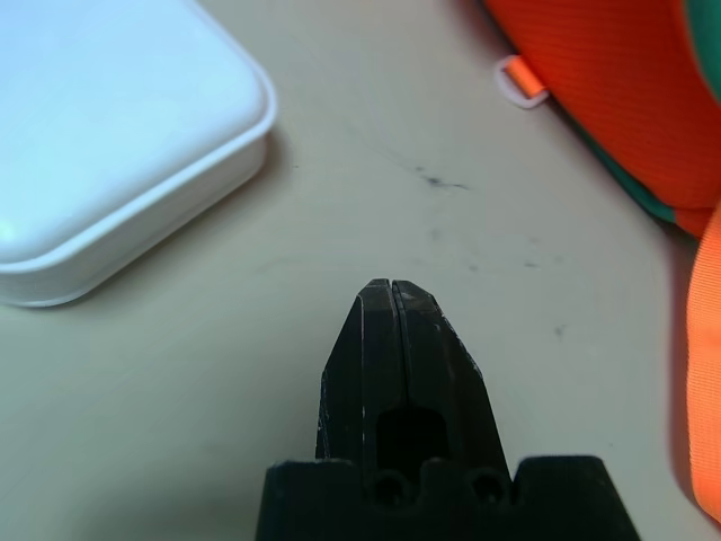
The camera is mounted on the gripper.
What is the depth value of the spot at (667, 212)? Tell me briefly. The distance between the lens and the spot at (667, 212) is 0.194 metres.
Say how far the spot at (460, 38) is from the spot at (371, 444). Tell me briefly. As the crow flies, the spot at (460, 38) to the spot at (371, 444) is 0.197 metres.
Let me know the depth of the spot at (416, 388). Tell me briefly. Measured from the camera, the spot at (416, 388) is 0.078 metres away.
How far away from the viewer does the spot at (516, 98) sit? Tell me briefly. The camera is separated from the spot at (516, 98) by 0.202 metres.
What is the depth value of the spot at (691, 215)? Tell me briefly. Looking through the camera, the spot at (691, 215) is about 0.186 metres away.
